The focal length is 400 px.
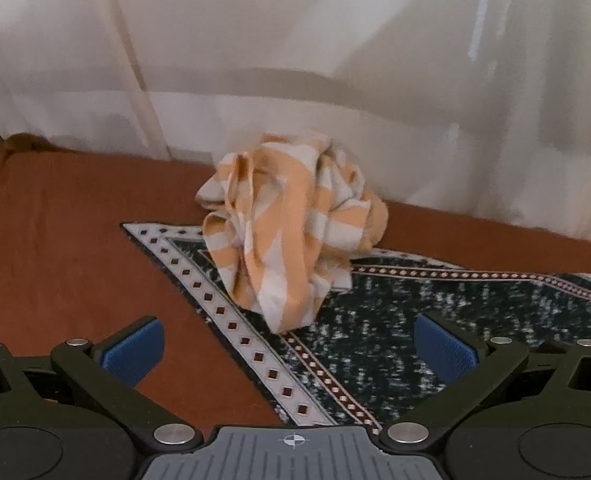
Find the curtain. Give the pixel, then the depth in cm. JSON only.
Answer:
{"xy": [275, 22], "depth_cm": 37.4}

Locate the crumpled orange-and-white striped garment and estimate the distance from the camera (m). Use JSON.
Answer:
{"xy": [294, 227], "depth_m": 0.346}

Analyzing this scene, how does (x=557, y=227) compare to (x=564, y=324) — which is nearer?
(x=564, y=324)

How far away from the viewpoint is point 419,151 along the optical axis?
0.45m

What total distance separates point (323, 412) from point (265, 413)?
46 mm

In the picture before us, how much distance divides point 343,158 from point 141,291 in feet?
0.90

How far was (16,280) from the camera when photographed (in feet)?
1.24

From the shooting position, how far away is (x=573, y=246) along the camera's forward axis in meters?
0.44

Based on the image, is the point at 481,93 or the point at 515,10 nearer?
the point at 515,10

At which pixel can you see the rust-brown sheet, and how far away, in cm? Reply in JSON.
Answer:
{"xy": [52, 224], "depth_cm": 44.5}

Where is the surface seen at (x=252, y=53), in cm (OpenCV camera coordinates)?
(-4.7, -20.5, 40.9)

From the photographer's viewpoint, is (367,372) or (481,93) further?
(481,93)

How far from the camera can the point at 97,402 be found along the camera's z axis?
0.226 feet

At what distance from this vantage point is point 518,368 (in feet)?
0.26

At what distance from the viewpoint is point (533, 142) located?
0.39 metres

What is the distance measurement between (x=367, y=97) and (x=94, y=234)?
35.0 cm

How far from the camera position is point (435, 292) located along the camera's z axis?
381mm

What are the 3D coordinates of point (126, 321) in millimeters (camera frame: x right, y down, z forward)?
(-160, 79, 354)

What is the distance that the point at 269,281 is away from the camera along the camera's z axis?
13.25 inches

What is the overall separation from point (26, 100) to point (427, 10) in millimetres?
600
